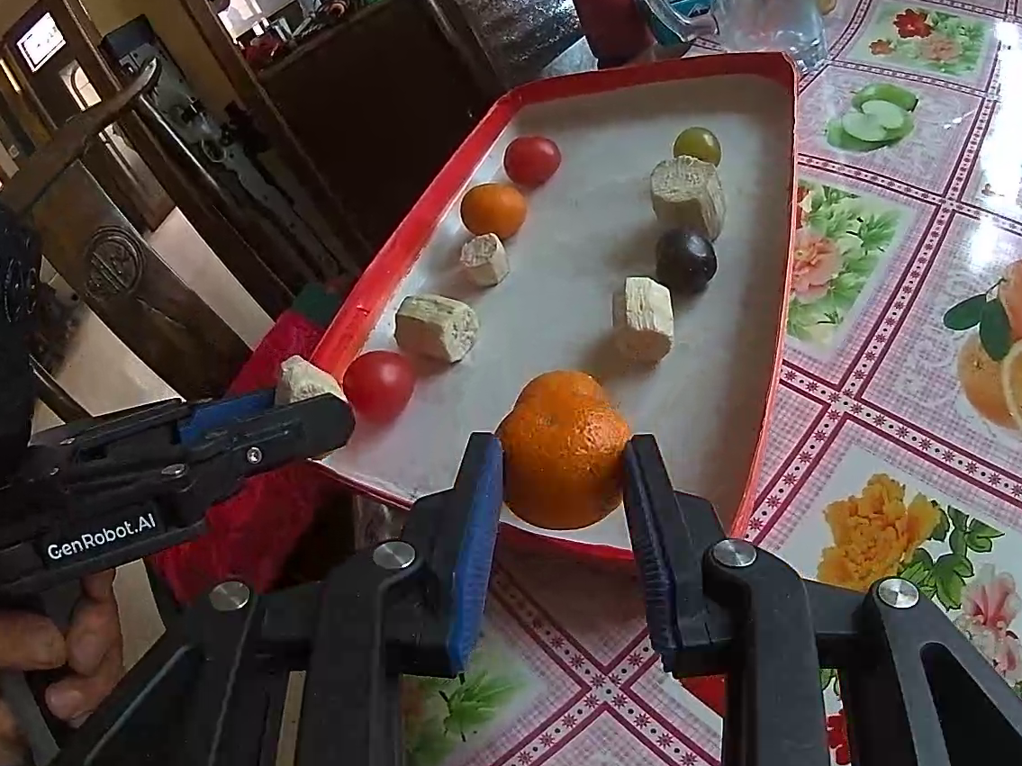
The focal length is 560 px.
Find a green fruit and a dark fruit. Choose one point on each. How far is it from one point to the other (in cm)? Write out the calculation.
Green fruit: at (696, 143), depth ≈ 27.0 cm
Dark fruit: at (686, 261), depth ≈ 22.0 cm
Gap across the image ≈ 6.8 cm
Depth gap = 27.0 − 22.0 = 5.0 cm
Distance = √(gap across the image² + depth gap²) = √(6.8² + 5.0²) = 8.4 cm
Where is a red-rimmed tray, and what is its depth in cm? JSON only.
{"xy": [591, 229], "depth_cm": 28.6}
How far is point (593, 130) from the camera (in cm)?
35.7
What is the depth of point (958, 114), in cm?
24.7
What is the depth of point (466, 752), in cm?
13.2
